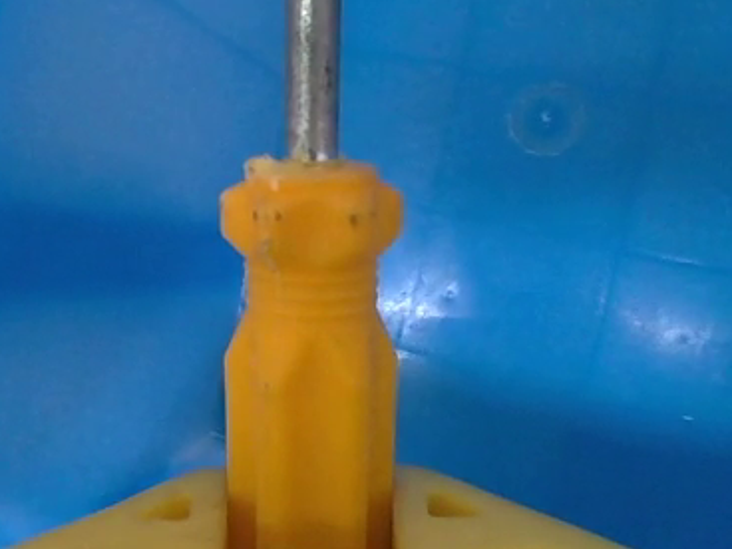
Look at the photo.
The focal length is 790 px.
Depth reading at the screwdriver near (309, 366) in inches? A rough figure will do. 3
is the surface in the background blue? yes, the background surface is blue.
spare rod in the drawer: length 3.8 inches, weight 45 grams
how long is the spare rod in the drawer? the spare rod is 3.8 inches long.
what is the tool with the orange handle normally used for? it's normally used for turning screws.
Say the depth of the spot near (615, 28). Use inches. A rough figure will do. 7
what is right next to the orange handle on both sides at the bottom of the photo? the yellow gripper fingers are next to the handle on both sides.
